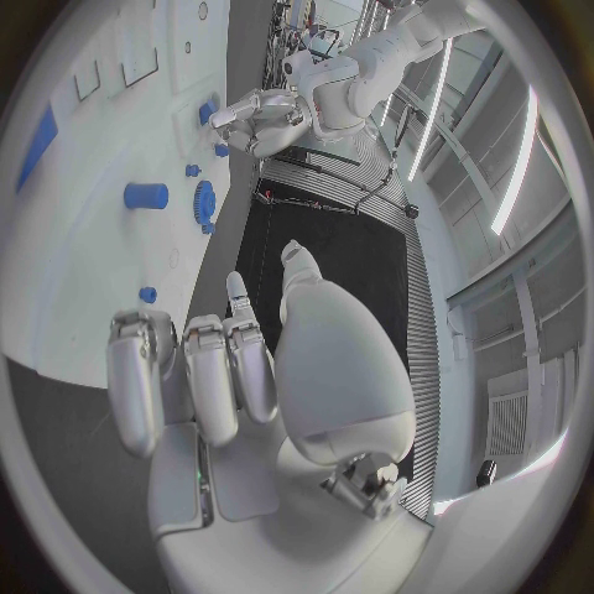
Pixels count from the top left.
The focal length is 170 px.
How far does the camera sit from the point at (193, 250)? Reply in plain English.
The point at (193, 250) sits 0.255 metres from the camera.
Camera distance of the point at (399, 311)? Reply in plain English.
Seen from the camera, the point at (399, 311) lies at a depth of 1.103 metres.
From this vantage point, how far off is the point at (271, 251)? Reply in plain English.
The point at (271, 251) sits 0.977 metres from the camera.
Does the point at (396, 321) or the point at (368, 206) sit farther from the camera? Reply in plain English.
Given the point at (396, 321) and the point at (368, 206), the farther one from the lens is the point at (368, 206).
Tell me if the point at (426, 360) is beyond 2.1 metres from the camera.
no
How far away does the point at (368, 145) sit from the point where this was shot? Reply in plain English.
In this image, the depth of the point at (368, 145) is roughly 2.140 metres.
